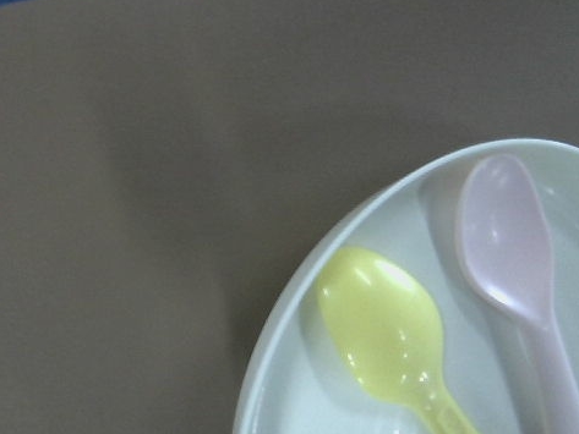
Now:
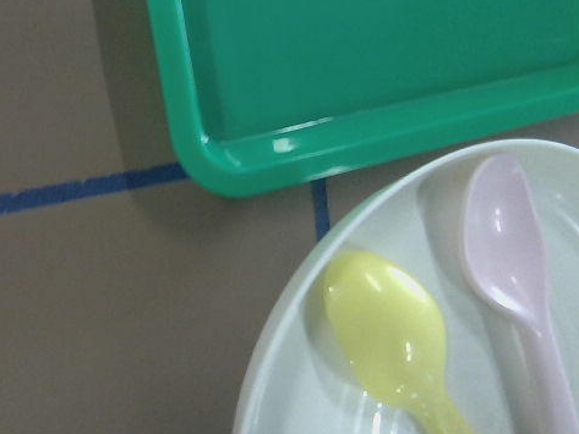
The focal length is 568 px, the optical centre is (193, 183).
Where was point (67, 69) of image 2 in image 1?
out of view
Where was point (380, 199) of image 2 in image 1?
moved
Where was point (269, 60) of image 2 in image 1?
out of view
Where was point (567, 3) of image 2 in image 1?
out of view
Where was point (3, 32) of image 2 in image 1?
out of view
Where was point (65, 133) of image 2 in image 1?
out of view
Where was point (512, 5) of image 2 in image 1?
out of view
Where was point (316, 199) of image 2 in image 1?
out of view
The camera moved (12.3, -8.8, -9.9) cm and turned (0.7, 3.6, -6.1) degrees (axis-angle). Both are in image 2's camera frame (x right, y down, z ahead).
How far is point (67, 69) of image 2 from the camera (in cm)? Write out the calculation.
Same point in image 1: out of view, so can't triangulate
Depth ≈ 28.4 cm
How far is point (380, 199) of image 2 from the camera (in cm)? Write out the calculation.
Same point in image 1: it moved, so can't triangulate
Depth ≈ 18.7 cm
